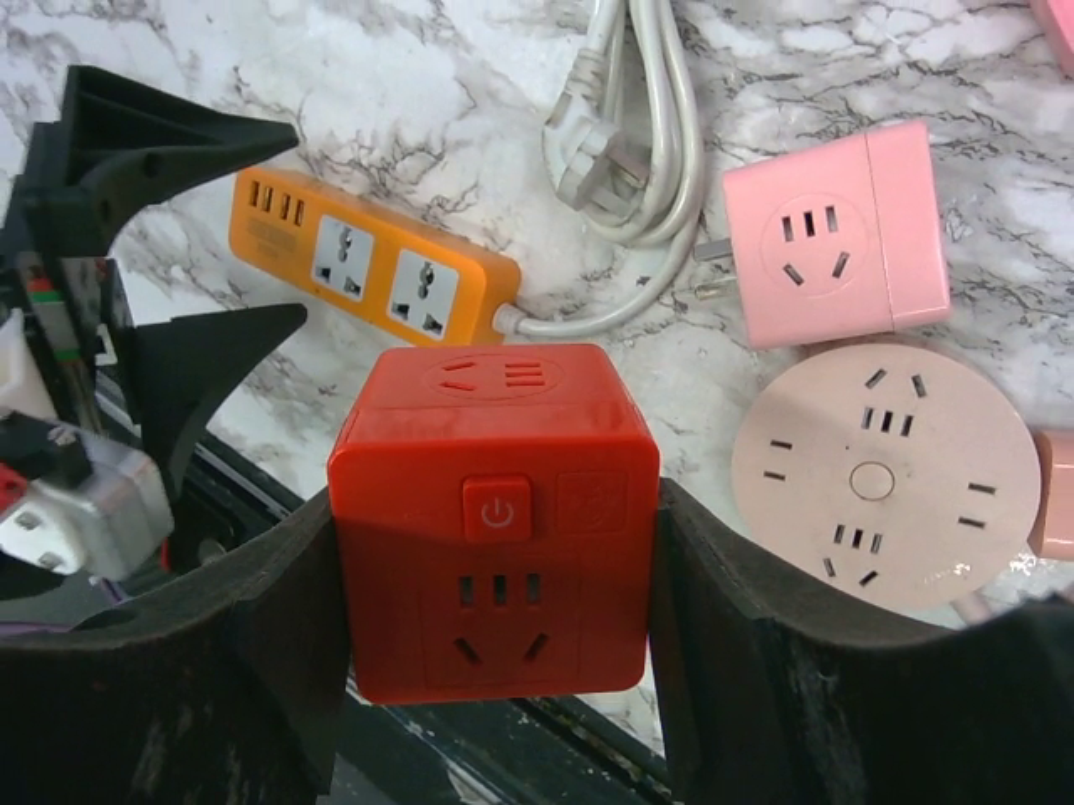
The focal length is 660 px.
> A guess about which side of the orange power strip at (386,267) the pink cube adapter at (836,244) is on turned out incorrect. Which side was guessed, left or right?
left
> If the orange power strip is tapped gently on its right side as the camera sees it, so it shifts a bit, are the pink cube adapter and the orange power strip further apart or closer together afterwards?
further apart
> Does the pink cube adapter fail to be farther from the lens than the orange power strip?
yes
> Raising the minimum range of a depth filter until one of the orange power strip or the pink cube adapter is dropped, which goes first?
the pink cube adapter
